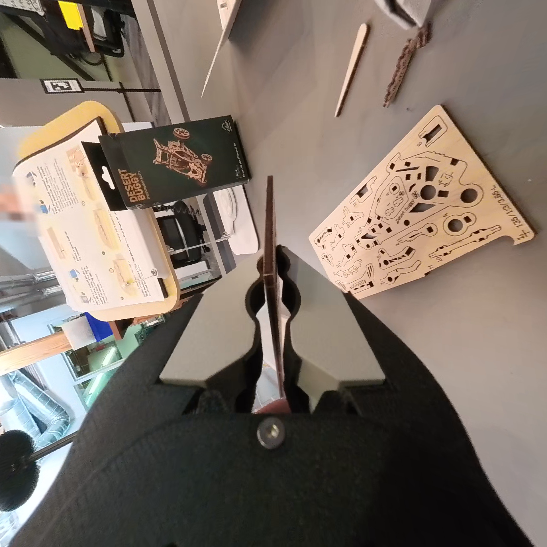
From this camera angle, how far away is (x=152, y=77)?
10.823ft

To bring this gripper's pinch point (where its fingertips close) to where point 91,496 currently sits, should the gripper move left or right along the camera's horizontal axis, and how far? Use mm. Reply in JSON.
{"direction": "left", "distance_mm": 33}

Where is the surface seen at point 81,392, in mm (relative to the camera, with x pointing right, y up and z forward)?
(-2901, -1793, 3460)

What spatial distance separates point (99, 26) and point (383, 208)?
3.449 metres

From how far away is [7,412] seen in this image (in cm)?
244.3

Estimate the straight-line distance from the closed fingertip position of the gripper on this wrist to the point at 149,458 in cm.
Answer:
12.1

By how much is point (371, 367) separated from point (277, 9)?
0.309 metres

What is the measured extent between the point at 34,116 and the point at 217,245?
5825mm

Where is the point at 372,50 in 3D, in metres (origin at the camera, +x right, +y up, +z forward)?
(0.068, 0.152, 0.156)

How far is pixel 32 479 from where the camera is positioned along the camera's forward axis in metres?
1.386

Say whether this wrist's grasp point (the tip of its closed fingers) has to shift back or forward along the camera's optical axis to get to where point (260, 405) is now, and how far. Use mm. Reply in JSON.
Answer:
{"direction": "forward", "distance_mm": 347}

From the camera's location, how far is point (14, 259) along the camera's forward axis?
11.141ft

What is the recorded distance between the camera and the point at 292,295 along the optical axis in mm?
99

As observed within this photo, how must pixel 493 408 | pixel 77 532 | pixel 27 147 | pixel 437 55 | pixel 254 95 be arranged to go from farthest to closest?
pixel 27 147 > pixel 254 95 > pixel 493 408 > pixel 437 55 > pixel 77 532

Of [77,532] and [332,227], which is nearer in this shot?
[77,532]

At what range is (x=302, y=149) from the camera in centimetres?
24.5

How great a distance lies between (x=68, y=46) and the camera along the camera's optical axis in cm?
212.4

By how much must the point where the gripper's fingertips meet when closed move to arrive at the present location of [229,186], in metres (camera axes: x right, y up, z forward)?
(-0.069, 0.121, 0.208)

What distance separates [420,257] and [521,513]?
0.207m

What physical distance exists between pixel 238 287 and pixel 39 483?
4.176 meters

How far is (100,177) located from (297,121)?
0.272 metres

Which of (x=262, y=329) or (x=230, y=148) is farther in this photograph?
(x=262, y=329)

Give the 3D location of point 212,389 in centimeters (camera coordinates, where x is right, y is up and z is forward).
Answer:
(-1.7, -3.2, 6.3)

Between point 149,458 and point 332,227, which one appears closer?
point 149,458

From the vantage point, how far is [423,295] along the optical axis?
18.2cm

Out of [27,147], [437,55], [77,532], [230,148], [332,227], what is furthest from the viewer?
[27,147]

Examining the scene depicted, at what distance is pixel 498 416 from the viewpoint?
16.4cm
